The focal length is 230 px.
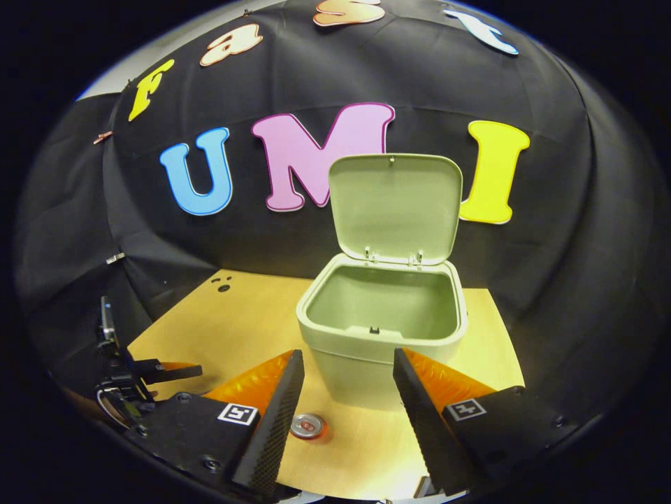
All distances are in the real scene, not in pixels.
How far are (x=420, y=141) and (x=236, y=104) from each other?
48.5cm

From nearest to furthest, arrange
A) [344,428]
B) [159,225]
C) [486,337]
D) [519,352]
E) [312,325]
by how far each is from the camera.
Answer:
[312,325] < [344,428] < [486,337] < [519,352] < [159,225]

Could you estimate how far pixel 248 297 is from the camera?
2.443 feet

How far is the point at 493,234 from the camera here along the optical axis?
49.7 centimetres

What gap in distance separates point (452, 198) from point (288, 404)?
1.039 feet

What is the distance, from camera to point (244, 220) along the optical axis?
0.671m

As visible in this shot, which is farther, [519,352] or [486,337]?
[519,352]

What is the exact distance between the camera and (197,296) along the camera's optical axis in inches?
29.98

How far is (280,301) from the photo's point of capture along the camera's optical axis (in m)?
0.713

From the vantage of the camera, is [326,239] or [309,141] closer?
[309,141]

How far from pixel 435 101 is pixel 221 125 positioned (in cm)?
55.1

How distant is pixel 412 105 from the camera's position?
0.376m

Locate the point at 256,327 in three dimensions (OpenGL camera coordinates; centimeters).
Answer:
(-22.8, -24.3, -58.9)

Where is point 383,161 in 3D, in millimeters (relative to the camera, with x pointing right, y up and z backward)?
(63, 139, -281)

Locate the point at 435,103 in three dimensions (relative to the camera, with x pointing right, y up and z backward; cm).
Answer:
(21.3, 37.2, -35.7)

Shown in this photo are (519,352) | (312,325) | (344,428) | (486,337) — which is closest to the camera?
(312,325)

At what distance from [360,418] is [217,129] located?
2.794 ft

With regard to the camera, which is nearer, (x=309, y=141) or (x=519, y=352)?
(x=309, y=141)

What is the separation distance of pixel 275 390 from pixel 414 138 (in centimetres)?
52.9

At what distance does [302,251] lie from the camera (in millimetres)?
706

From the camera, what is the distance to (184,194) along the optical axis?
62.9 cm

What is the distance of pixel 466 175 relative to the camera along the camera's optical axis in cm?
43.2

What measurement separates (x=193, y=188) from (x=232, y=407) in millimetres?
762
